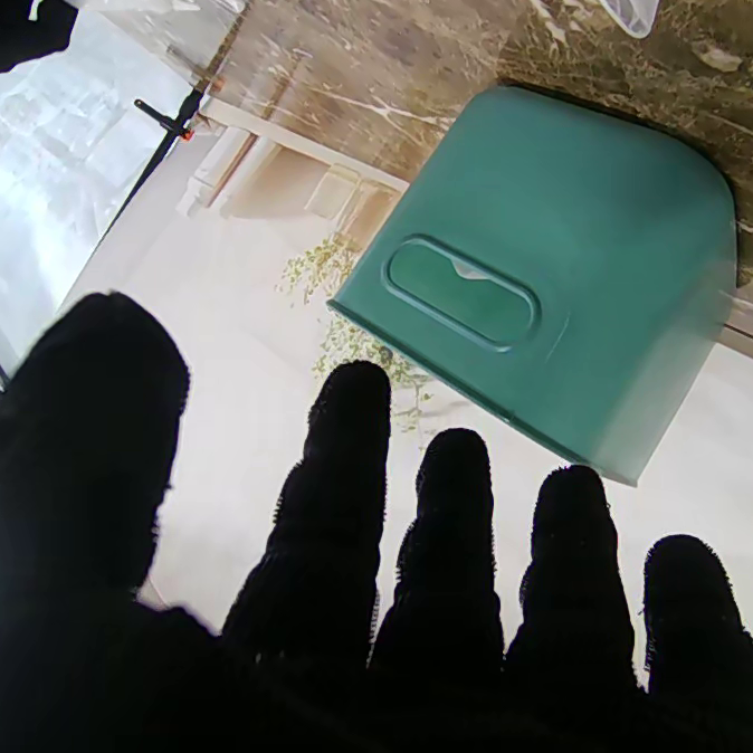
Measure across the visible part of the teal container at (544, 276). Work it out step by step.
Actual size ≈ 14.4 cm
Edge pixels: (476, 403), (650, 130)
Size in pixels = √((650 − 476)² + (403 − 130)²) = 324 px
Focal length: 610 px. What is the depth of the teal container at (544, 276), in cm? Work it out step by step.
Distance = focal length × actual size ÷ size in pixels = 610 × 14.4 ÷ 324 = 27.1 cm
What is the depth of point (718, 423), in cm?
55.8
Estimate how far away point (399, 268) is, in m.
0.29
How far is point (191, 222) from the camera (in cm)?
102.8
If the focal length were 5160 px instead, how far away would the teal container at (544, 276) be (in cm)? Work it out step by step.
Distance = focal length × actual size ÷ size in pixels = 5160 × 14.4 ÷ 324 = 229.3 cm
